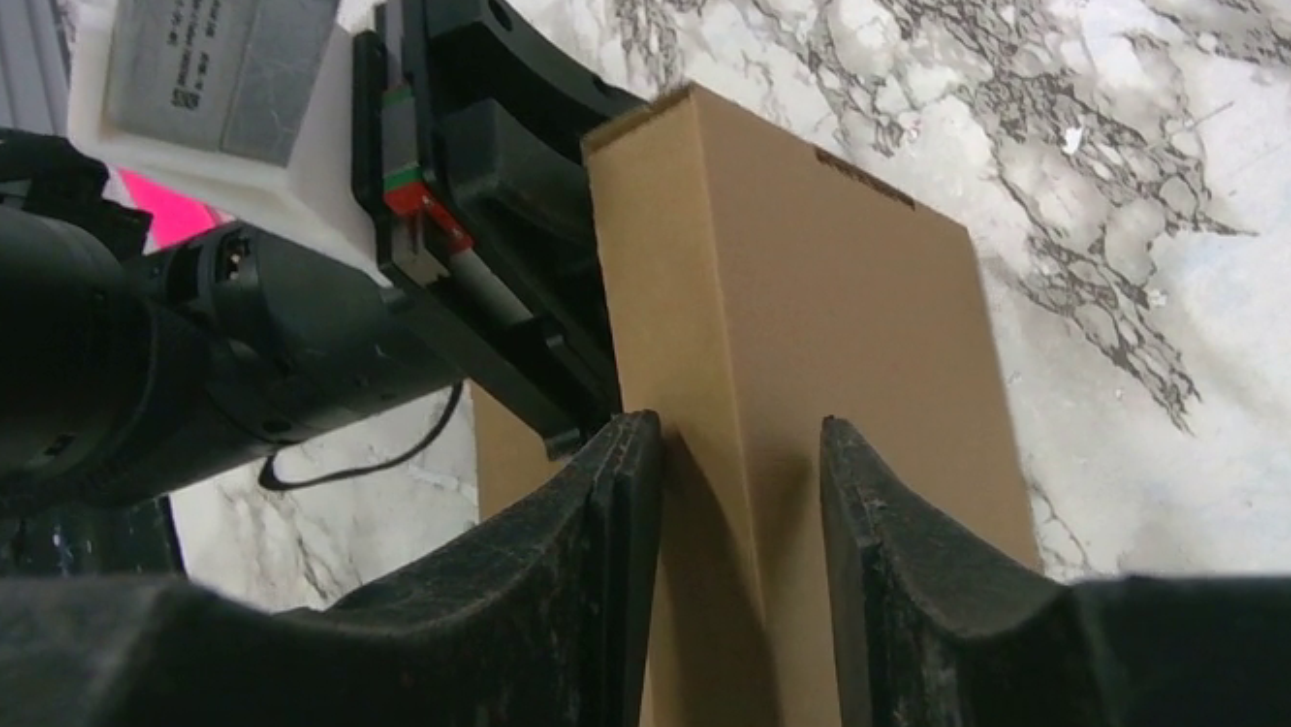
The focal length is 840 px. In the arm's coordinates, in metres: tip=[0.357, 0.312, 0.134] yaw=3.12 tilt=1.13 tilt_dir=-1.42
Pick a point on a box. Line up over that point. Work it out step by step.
Box: at (797, 303)
Going straight down, the gripper lands at: (741, 433)
Error right in the picture ≈ 0.008 m
Error up in the picture ≈ 0.025 m
Picture right, in the arm's axes = (cos(yaw), sin(yaw)) = (cos(3.12), sin(3.12)) = (-1.000, 0.022)
Picture up, in the arm's axes = (-sin(yaw), cos(yaw)) = (-0.022, -1.000)
Move = error right × picture right + error up × picture up = 0.008 × (-1.000, 0.022) + 0.025 × (-0.022, -1.000) = (-0.009, -0.025) m
New position = tip + move = (0.357, 0.312) + (-0.009, -0.025) = (0.348, 0.287) m
Length of the move = √((-0.009)² + (-0.025)²) = 0.027 m
Already lined up (within 0.02 m)? 0.027 ≥ 0.02, so no
